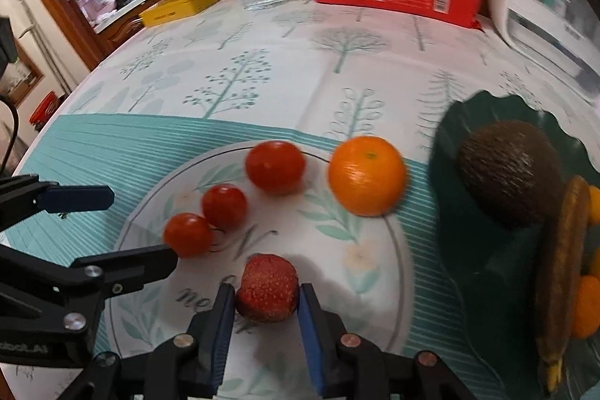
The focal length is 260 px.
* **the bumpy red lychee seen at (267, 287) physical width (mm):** 26
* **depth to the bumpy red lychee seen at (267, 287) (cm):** 11.0
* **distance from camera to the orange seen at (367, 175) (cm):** 12.1
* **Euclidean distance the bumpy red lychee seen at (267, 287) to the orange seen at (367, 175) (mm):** 72
